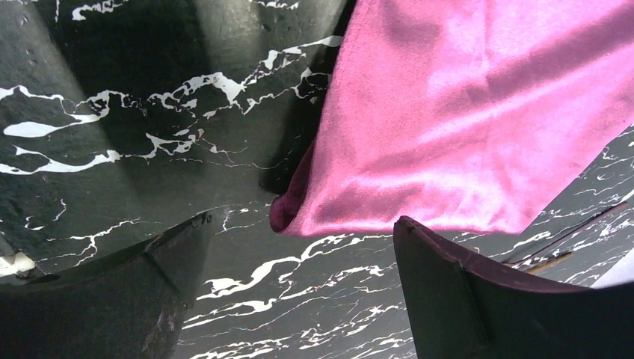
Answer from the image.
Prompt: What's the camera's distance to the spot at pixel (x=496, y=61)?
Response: 6.6 in.

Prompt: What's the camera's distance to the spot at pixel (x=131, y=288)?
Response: 3.3 in.

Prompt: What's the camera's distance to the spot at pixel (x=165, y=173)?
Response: 5.8 in.

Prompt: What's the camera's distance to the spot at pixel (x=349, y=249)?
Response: 9.6 in.

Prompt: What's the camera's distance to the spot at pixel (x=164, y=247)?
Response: 4.0 in.

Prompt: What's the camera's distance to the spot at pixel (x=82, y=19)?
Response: 4.0 in.

